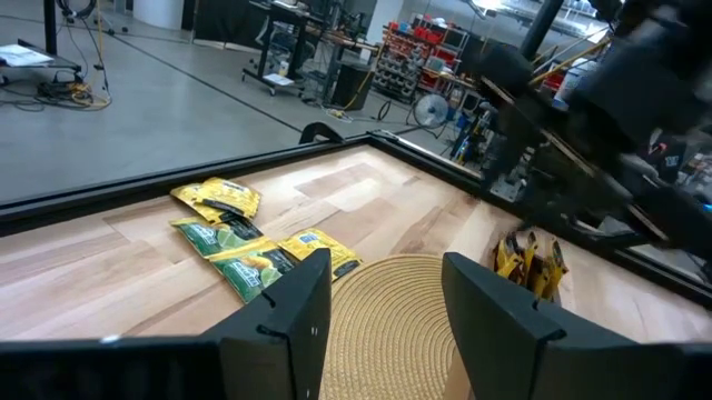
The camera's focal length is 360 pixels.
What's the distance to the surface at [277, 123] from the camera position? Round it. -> 2.6 meters
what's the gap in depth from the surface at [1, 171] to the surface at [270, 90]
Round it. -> 1.7 meters
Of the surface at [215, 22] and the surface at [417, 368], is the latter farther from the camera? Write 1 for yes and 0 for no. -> 0
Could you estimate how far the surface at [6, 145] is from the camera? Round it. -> 1.6 meters
